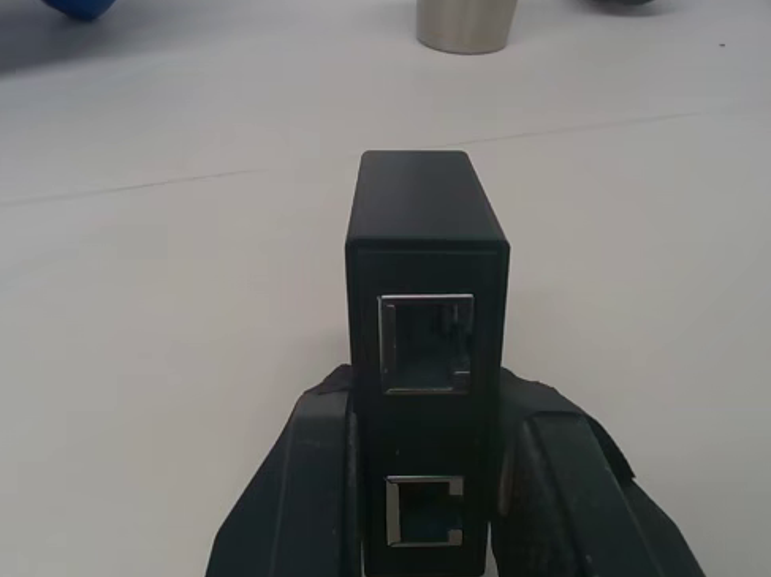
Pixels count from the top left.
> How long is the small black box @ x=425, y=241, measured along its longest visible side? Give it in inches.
2.7 in
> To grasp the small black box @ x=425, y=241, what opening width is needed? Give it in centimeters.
1.9 cm
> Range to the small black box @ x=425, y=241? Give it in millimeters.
77 mm
